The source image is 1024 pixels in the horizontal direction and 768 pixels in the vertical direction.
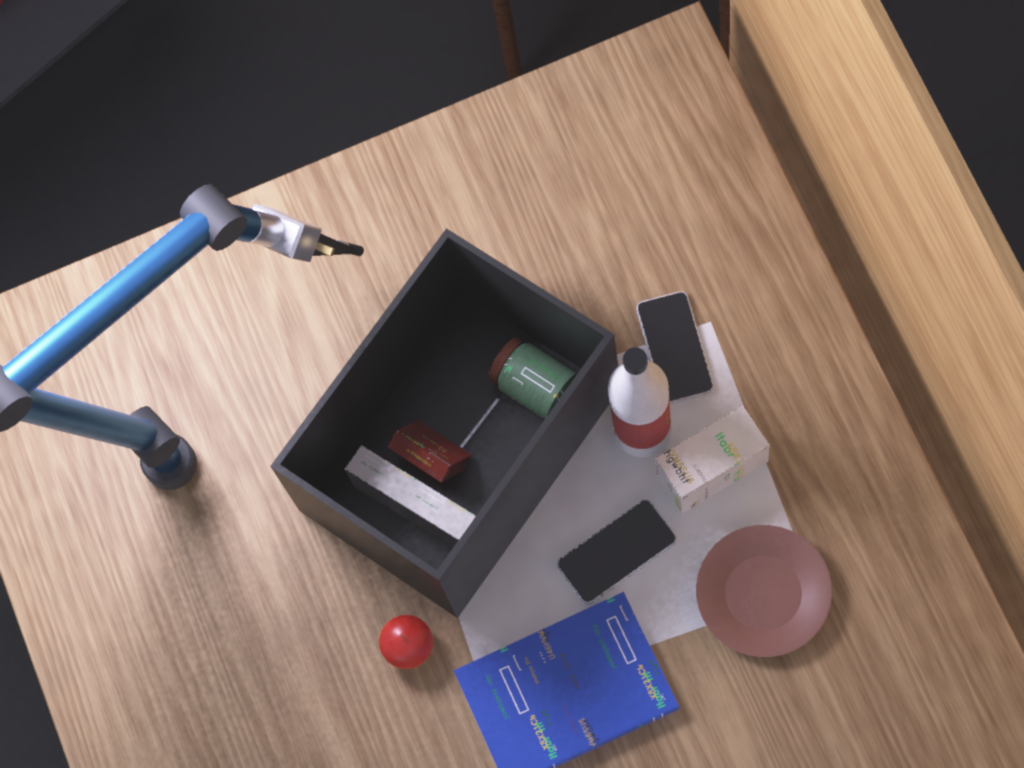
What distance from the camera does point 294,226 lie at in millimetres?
2978

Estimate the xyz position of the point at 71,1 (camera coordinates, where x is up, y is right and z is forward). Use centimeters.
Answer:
(70.9, -81.7, 446.3)

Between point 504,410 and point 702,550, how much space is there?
0.326 m

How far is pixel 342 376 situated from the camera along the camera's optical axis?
302.6cm

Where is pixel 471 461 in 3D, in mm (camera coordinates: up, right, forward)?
(-103, -54, 3205)

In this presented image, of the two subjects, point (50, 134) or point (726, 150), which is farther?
point (50, 134)

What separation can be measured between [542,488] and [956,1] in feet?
5.346

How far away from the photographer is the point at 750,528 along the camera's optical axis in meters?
3.129

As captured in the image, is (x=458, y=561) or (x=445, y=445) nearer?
(x=458, y=561)

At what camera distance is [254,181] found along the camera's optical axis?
4.339m

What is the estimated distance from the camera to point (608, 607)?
10.204ft

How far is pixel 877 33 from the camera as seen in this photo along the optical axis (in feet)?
8.928

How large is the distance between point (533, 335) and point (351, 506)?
335mm

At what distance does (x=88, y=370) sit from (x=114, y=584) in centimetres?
30.5

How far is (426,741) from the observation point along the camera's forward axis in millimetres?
3098

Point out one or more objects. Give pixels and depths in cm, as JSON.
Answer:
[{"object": "bottle", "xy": [640, 405], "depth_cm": 299.7}, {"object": "box", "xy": [429, 450], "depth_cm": 314.5}]

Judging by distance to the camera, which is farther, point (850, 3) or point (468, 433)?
point (468, 433)

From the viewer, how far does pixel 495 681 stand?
10.148 ft
